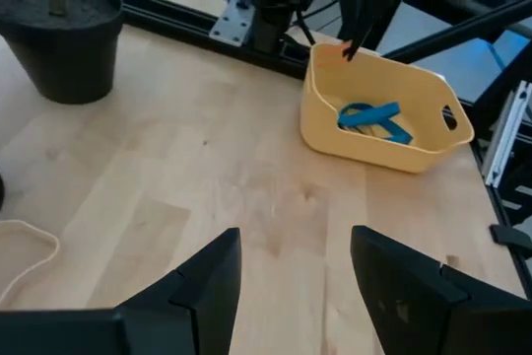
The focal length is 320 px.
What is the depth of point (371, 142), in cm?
37.6
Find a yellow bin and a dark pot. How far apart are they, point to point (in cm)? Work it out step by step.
Yellow bin: pixel (372, 80), depth: about 45.3 cm
Dark pot: pixel (66, 55), depth: about 30.0 cm
Offset in the image plane: about 34.3 cm
Depth offset = 45.3 - 30.0 = 15.3 cm
Straight-line distance = sqrt(offset in the image plane^2 + depth offset^2) = sqrt(34.3^2 + 15.3^2) = 37.6 cm
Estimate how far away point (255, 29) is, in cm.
46.7
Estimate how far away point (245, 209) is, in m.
0.329
